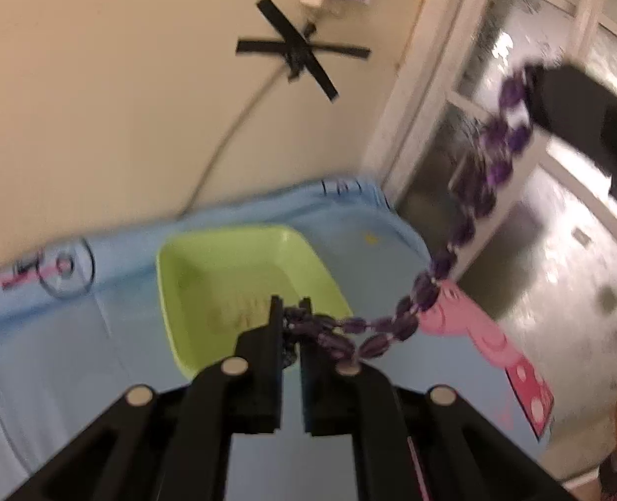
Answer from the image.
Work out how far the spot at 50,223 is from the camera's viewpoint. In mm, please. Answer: 232 mm
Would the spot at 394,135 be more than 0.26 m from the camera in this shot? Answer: yep
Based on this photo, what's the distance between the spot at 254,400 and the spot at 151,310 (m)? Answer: 0.271 m
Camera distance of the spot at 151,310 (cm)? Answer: 29.2 cm
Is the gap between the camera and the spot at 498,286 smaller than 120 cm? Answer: yep
